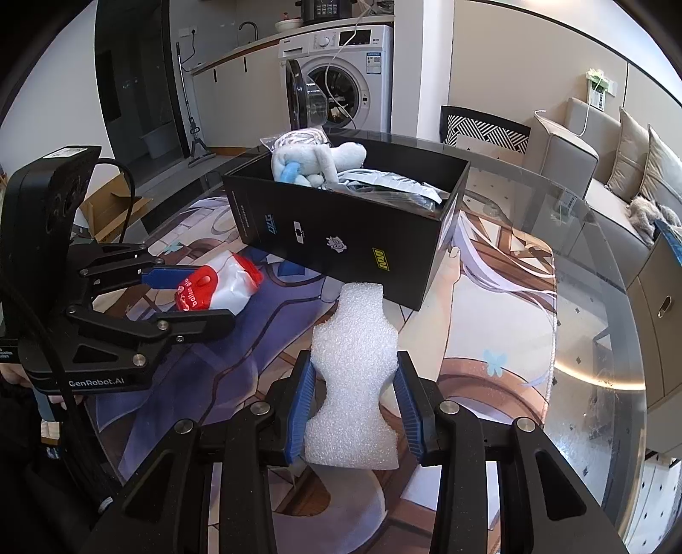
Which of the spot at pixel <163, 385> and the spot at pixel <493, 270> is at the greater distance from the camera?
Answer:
The spot at pixel <493, 270>
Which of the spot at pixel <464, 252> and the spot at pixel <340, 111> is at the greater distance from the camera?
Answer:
The spot at pixel <340, 111>
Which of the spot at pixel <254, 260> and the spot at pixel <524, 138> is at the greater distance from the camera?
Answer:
The spot at pixel <524, 138>
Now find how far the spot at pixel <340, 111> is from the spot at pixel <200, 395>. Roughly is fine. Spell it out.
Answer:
One hundred thirty-two centimetres
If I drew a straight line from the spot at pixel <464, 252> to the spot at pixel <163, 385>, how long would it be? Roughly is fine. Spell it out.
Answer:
Twenty-seven centimetres
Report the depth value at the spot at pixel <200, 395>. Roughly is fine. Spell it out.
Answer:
Fourteen centimetres
